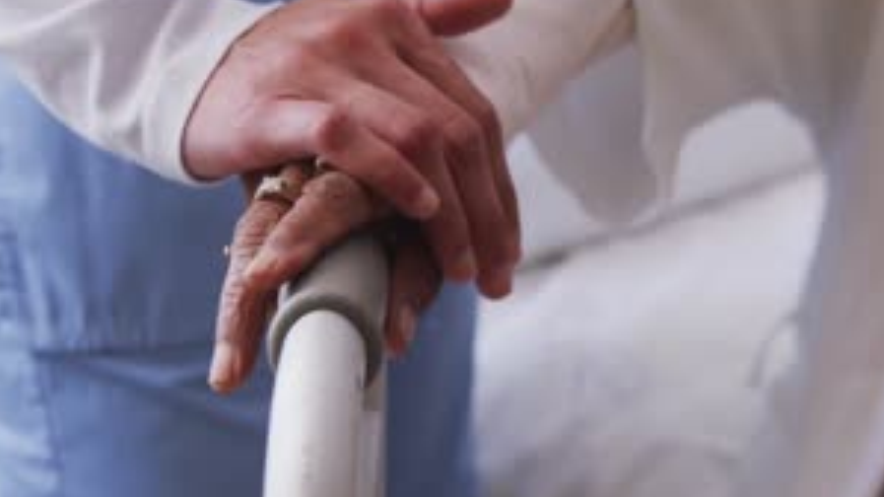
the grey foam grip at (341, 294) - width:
37 millimetres
